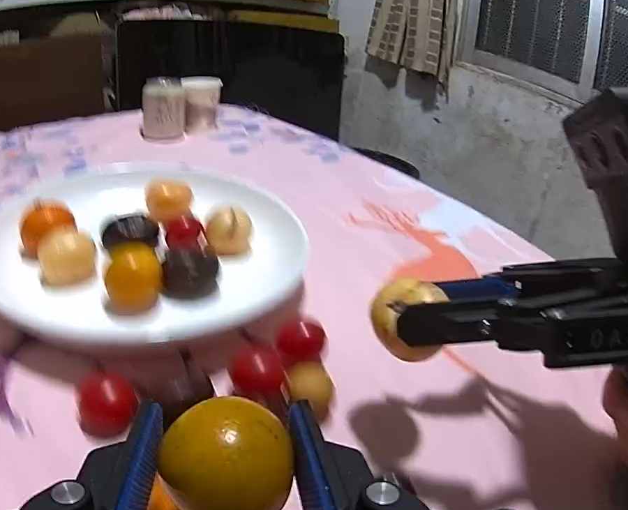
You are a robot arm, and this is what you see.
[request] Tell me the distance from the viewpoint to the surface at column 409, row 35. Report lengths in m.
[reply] 1.52 metres
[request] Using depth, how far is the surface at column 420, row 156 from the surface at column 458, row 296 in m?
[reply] 1.65 metres
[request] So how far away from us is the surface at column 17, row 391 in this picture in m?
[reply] 0.19 metres
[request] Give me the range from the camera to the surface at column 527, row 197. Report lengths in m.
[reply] 1.45 metres
